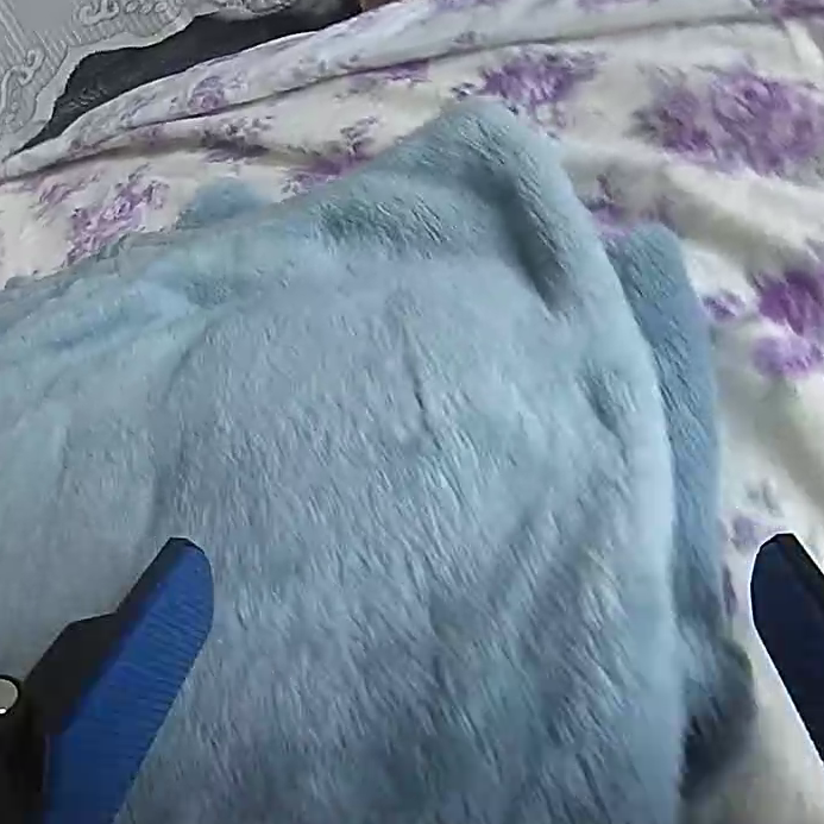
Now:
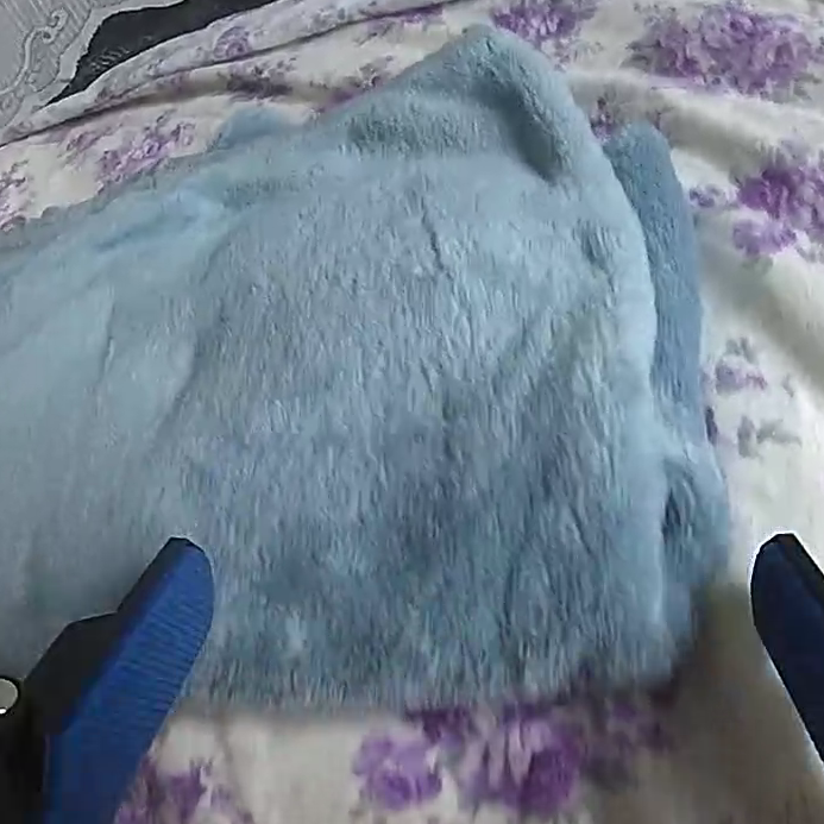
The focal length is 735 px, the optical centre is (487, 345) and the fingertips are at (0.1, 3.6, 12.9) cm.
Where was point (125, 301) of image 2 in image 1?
[81, 419]
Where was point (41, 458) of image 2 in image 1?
out of view
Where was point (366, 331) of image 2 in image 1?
[342, 503]
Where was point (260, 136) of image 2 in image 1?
[231, 216]
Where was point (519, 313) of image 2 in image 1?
[517, 495]
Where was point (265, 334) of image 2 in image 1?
[229, 493]
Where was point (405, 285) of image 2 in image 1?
[385, 445]
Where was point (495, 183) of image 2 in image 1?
[487, 305]
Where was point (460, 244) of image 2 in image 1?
[448, 393]
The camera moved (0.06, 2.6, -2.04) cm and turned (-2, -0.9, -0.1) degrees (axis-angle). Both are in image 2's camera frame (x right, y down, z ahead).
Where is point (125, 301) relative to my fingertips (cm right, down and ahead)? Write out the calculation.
Match in image 1: (81, 419)
Lens distortion: too large to triangulate
Depth by eye ≈ 20.2 cm
Right of the camera ≈ -10.9 cm
Down from the camera ≈ -1.3 cm
From the fingertips = (right, down, depth) - fingertips = (-10.9, -1.3, 20.2) - (0.1, 3.6, 12.9) = (-11.0, -4.9, 7.3) cm
Between the fingers? no
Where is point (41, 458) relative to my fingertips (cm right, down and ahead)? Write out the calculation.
Match in image 1: out of view, so can't triangulate
Depth by eye ≈ 16.0 cm
Right of the camera ≈ -11.3 cm
Down from the camera ≈ 2.9 cm
From the fingertips = (right, down, depth) - fingertips = (-11.3, 2.9, 16.0) - (0.1, 3.6, 12.9) = (-11.4, -0.7, 3.1) cm
Between the fingers? no
